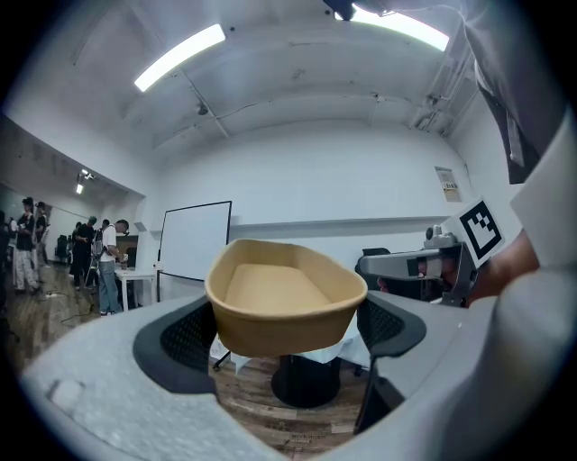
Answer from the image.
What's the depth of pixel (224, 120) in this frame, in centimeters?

169.8 cm.

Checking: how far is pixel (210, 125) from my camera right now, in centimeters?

173.4 cm.

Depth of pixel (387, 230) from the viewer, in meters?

1.412 m.

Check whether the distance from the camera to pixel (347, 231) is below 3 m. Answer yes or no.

Yes.

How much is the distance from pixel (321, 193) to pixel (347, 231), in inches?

21.2 in.

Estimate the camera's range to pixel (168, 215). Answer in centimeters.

159.9 cm.

